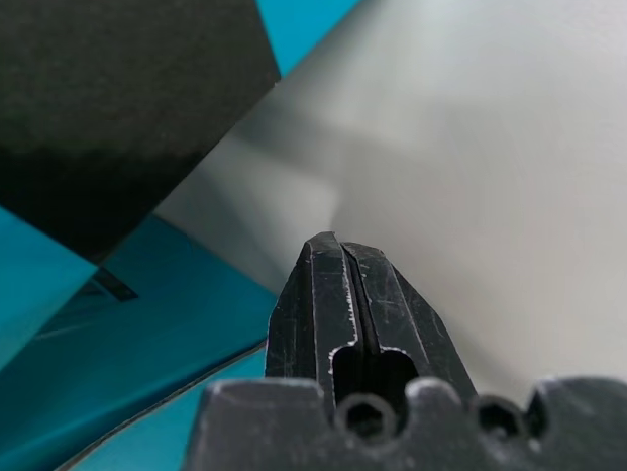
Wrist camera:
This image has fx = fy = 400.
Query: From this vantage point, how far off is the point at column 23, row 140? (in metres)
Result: 0.059 m
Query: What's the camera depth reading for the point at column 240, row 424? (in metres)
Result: 0.044 m
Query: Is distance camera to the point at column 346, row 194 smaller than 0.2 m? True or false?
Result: true
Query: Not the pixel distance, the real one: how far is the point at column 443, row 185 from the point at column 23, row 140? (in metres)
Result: 0.080 m
